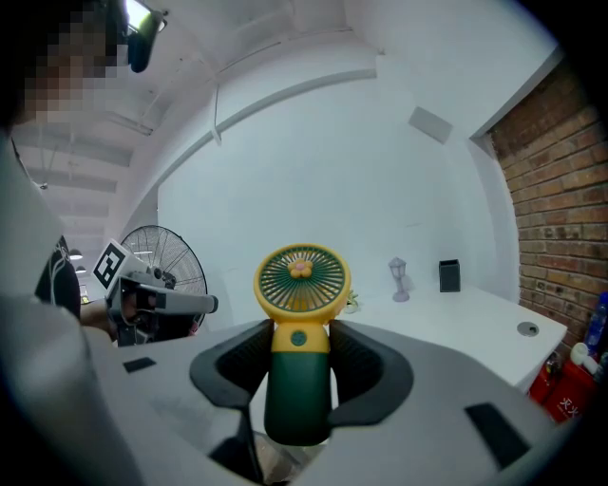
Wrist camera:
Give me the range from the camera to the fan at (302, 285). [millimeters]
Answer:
100 mm
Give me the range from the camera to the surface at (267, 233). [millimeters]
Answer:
763 mm
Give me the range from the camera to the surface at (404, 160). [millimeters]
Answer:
570 mm
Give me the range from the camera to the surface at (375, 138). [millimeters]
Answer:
599 mm
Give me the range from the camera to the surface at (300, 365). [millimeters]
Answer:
71 mm
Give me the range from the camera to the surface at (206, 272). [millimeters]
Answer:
906 mm
